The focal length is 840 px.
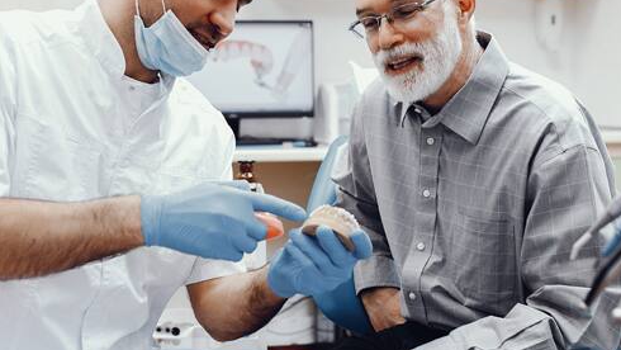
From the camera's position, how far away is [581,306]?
127 centimetres

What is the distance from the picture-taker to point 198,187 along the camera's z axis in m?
1.19

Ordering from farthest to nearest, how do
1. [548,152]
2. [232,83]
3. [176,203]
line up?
[232,83]
[548,152]
[176,203]

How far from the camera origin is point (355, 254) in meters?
1.23

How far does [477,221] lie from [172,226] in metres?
0.57

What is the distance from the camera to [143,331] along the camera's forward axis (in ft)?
4.54

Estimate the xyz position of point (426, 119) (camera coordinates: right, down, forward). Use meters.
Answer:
(0.22, -0.10, 1.58)

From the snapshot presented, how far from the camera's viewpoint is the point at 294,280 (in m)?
1.29

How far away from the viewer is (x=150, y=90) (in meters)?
1.36

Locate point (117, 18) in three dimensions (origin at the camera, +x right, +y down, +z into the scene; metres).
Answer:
(-0.32, -0.26, 1.35)

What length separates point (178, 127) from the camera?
1452 mm

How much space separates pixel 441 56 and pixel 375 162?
10.1 inches

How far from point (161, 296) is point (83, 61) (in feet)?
1.34

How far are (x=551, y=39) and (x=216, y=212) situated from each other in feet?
8.84

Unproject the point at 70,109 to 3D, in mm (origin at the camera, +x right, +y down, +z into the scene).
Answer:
(-375, -102, 1294)

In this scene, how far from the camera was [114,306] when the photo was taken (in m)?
1.31

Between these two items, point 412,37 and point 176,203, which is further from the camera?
point 412,37

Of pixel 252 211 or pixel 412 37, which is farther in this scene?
pixel 412 37

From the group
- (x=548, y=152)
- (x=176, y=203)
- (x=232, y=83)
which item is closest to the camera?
(x=176, y=203)

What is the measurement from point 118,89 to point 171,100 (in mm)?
168

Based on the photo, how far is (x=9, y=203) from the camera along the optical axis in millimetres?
1139

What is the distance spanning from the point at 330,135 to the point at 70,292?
195 cm
